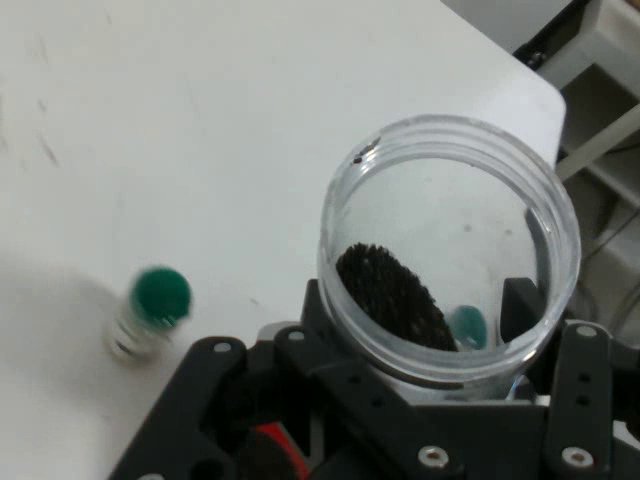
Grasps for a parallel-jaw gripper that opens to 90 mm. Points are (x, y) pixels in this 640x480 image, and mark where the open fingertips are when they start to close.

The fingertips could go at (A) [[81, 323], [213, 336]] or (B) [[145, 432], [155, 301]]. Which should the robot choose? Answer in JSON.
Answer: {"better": "A", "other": "finger_hits_object"}

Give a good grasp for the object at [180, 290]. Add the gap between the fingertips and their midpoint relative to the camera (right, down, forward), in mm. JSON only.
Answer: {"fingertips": [[110, 285], [194, 335]], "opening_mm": 61, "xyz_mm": [-106, 46, 385]}

